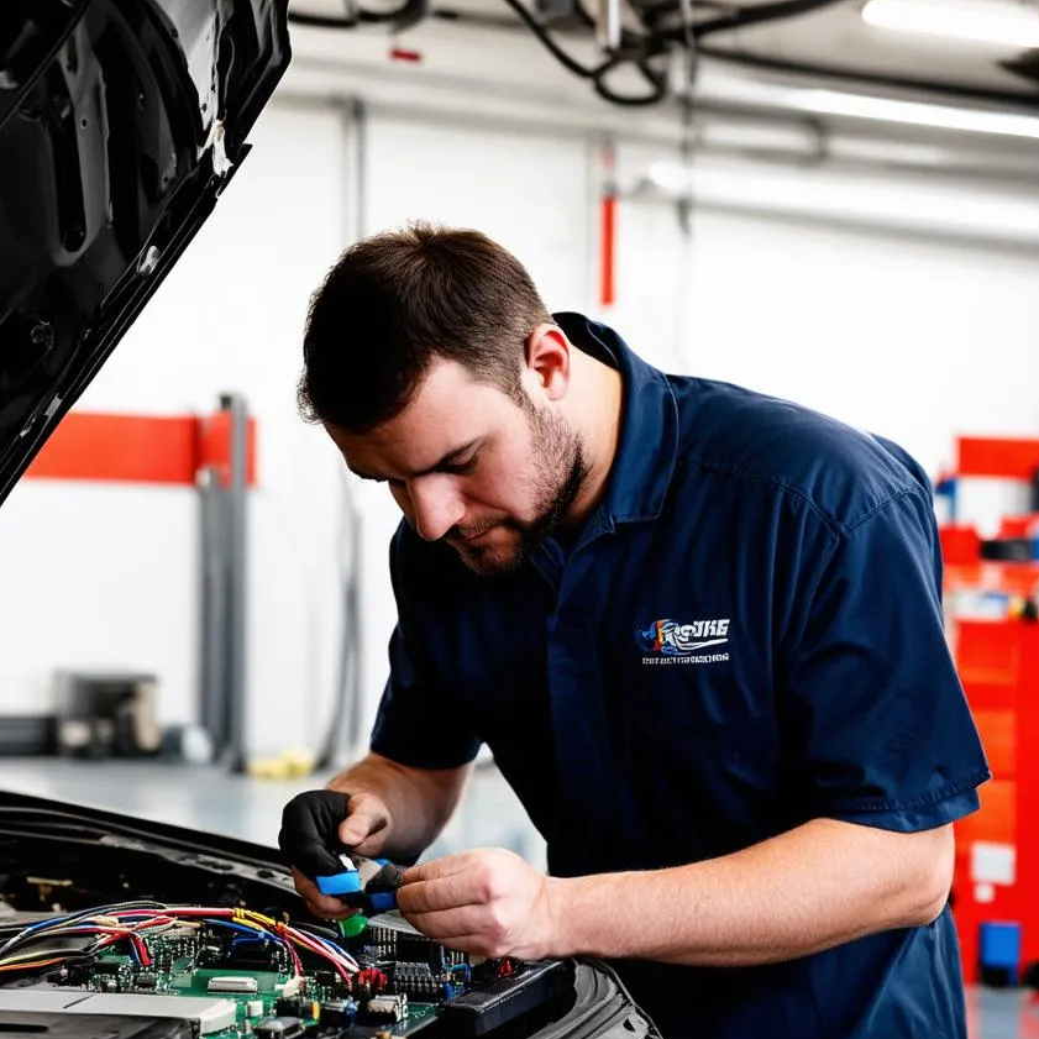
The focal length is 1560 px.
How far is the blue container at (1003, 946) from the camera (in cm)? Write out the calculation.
Edges: (1000, 921), (1000, 969)
Real size ≈ 15.5 cm
Size in the image = 969 - 921 = 48 px
Distance from the camera = focal length · real size / size in the image = 1560 · 15.5 / 48 = 503.8 cm
